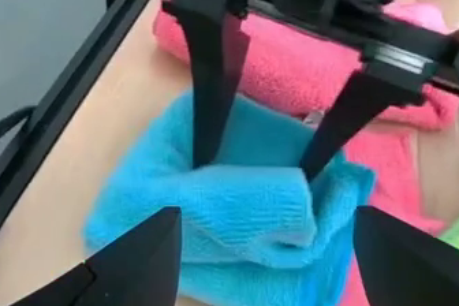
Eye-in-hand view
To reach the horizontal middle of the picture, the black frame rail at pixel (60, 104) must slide right.
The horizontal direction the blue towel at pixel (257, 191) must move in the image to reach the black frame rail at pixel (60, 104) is left.
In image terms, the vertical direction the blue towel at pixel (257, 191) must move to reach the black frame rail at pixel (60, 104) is up.
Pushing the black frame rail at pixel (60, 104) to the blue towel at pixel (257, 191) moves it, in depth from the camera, closer
